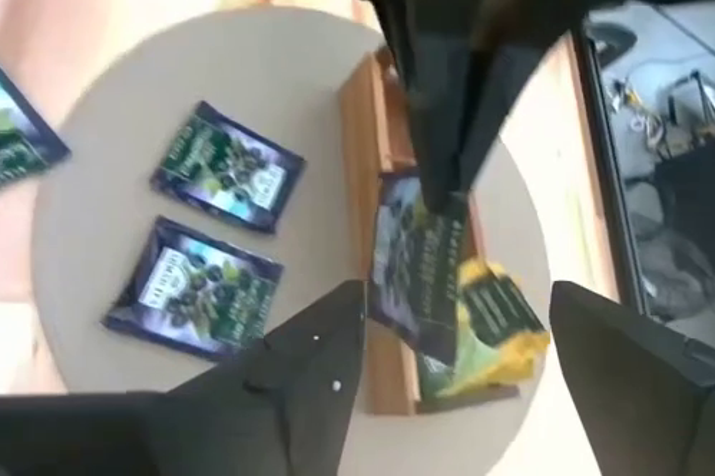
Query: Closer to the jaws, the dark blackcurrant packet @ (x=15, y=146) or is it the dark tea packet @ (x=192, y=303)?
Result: the dark tea packet
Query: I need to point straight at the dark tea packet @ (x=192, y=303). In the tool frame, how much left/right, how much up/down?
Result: left: 0.136 m and down: 0.076 m
